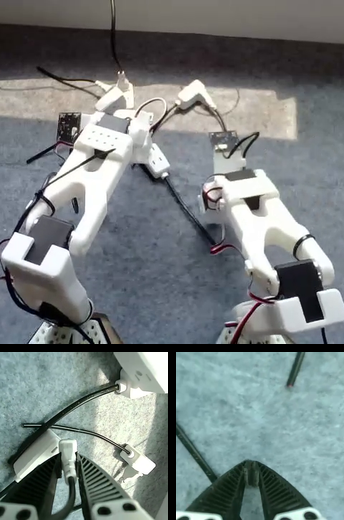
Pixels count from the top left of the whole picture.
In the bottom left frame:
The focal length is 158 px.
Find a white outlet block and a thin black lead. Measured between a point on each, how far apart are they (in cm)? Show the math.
White outlet block: pixel (33, 457), depth ≈ 13.9 cm
Thin black lead: pixel (83, 431), depth ≈ 16.5 cm
Gap across the image ≈ 5.2 cm
Depth gap = 16.5 - 13.9 = 2.6 cm
Distance = √(gap across the image² + depth gap²) = √(5.2² + 2.6²) = 5.8 cm
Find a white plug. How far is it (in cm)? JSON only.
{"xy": [68, 447], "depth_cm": 12.6}
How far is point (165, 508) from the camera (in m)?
0.41
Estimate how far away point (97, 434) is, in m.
0.18
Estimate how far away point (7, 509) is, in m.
0.07
